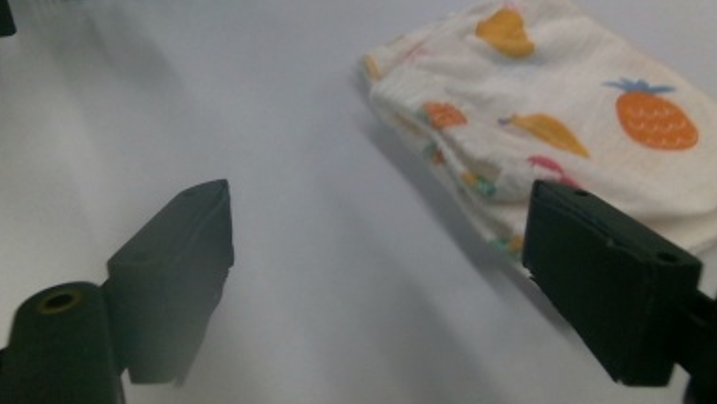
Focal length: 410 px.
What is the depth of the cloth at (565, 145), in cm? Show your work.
Actual size ≈ 15.5 cm
Edge pixels: (404, 34), (709, 244)
Size in the image = √((709 - 404)² + (244 - 34)²) = 370 px
Depth = focal length × actual size / size in the image = 410 × 15.5 / 370 = 17.2 cm
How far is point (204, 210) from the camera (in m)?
0.081
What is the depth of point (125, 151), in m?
0.194
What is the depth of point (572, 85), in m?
0.196
